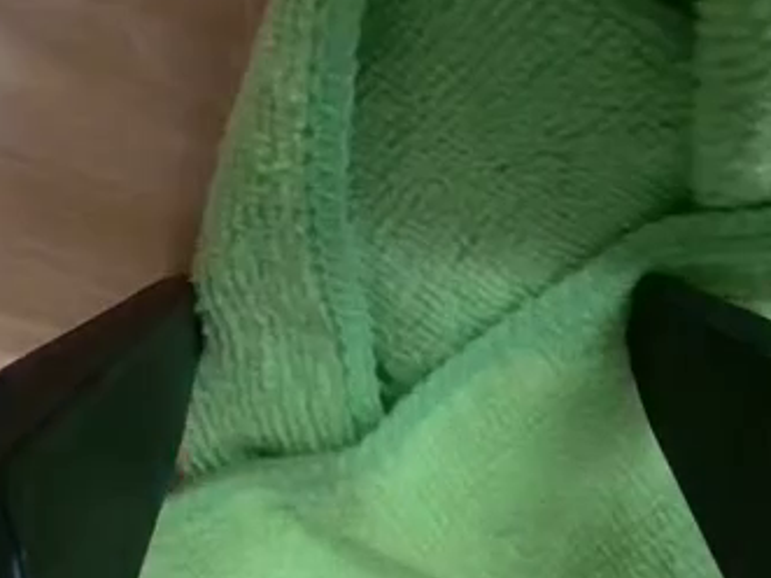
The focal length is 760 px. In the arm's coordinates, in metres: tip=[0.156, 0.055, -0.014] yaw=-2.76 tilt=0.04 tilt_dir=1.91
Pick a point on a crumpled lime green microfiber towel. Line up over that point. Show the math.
Crumpled lime green microfiber towel: pixel (522, 178)
Where the gripper would land: (422, 307)
Offset right in the image ~ 0.011 m
Offset up in the image ~ 0.022 m
Image right, in the arm's axes = (cos(yaw), sin(yaw)) = (cos(-2.76), sin(-2.76)) = (-0.928, -0.372)
Image up, in the arm's axes = (-sin(yaw), cos(yaw)) = (0.372, -0.928)
Move = offset right * image right + offset up * image up = 0.011 * (-0.928, -0.372) + 0.022 * (0.372, -0.928) = (-0.002, -0.025) m
New position = tip + move = (0.156, 0.055) + (-0.002, -0.025) = (0.154, 0.030) m
Length of the move = sqrt((-0.002)**2 + (-0.025)**2) = 0.025 m
Lined up to begin with (within 0.02 m)? 0.025 >= 0.02, so no
